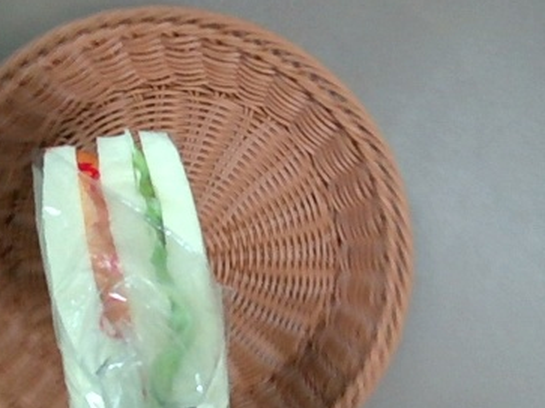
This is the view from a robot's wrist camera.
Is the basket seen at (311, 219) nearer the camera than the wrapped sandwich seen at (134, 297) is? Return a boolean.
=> false
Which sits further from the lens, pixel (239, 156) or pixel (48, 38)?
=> pixel (239, 156)
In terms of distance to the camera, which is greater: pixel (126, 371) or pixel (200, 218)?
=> pixel (200, 218)
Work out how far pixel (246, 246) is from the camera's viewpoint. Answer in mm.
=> approximately 377 mm
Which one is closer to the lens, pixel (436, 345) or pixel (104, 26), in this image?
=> pixel (104, 26)
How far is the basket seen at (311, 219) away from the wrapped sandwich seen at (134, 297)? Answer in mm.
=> approximately 236 mm
